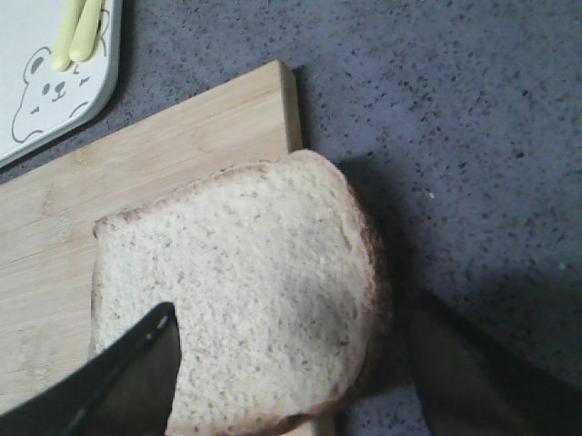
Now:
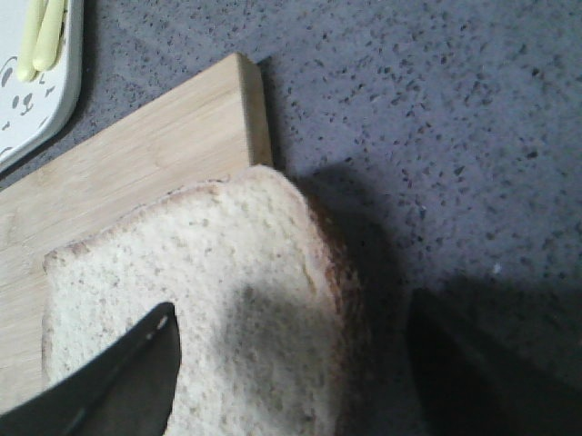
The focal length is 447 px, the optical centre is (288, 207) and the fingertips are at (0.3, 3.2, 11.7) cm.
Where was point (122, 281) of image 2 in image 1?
[174, 242]
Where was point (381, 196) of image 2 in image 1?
[397, 183]
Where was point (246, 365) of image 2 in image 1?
[291, 305]
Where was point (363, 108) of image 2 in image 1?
[384, 113]
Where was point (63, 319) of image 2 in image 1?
[113, 275]
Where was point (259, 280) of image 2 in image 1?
[303, 239]
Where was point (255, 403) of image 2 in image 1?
[297, 334]
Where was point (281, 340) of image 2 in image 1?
[321, 286]
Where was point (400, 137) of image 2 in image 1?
[415, 137]
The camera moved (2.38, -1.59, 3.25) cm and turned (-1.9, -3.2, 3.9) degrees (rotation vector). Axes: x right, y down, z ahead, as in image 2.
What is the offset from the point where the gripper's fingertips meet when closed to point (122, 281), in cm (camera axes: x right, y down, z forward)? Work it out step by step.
Same point in image 1: (174, 242)
Lens distortion: small
Without the rotation = (174, 242) rotated by (1.9, 3.2, -3.9) degrees = (203, 233)
Disparity in x = 203 - 122 = 81 px
Pixels from centre = 203 - 288 = -85 px
Depth = (focal length × move right - pixels from centre × move ahead) / disparity = (447 × 2.38 - (-85) × 3.25) / 81 = (1063.86 - (-276.25)) / 81 = 1340.11 / 81 = 16.5 cm
Right of the camera = (x - centre x) × depth / focal length = (122 - 288) × 16.5 / 447 = -6.1 cm
Down from the camera = (y - centre y) × depth / focal length = (281 - 207) × 16.5 / 447 = 2.7 cm
Offset = (right, down, depth) - fingertips = (-6.1, 2.7, 16.5) - (0.3, 3.2, 11.7) = (-6.4, -0.5, 4.8) cm
Between the fingers? no
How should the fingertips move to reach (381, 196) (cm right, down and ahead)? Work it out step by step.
Same point in image 1: (397, 183)
Lens distortion: small
Without the rotation = (397, 183) rotated by (1.9, 3.2, -3.9) degrees = (422, 159)
Disparity in x = 422 - 381 = 41 px
Pixels from centre = 422 - 288 = 134 px
Depth = (focal length × move right - pixels from centre × move ahead) / disparity = (447 × 2.38 - 134 × 3.25) / 41 = (1063.86 - 435.5) / 41 = 628.36 / 41 = 15.3 cm
Right of the camera = (x - centre x) × depth / focal length = (381 - 288) × 15.3 / 447 = 3.2 cm
Down from the camera = (y - centre y) × depth / focal length = (196 - 207) × 15.3 / 447 = -0.4 cm
Offset = (right, down, depth) - fingertips = (3.2, -0.4, 15.3) - (0.3, 3.2, 11.7) = (2.9, -3.6, 3.6) cm
Between the fingers? no
